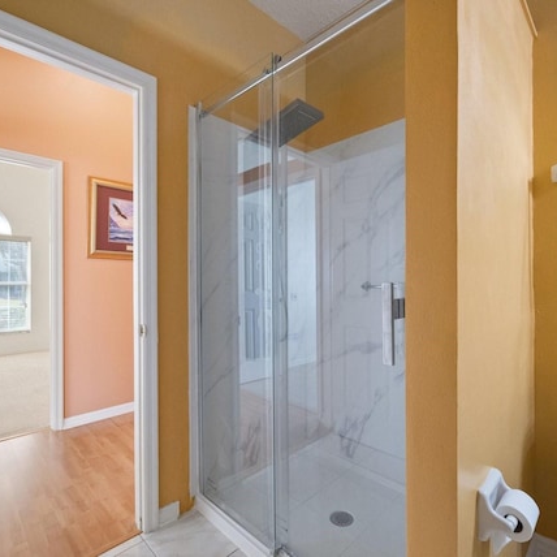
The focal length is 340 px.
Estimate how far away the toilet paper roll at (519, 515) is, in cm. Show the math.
Edges: (505, 491), (532, 537)
Physical size ≈ 13.4 cm
Size in the image = √((532 − 505)² + (537 − 491)²) = 53 px
Distance = focal length × physical size ÷ size in the image = 340 × 13.4 ÷ 53 = 86.0 cm
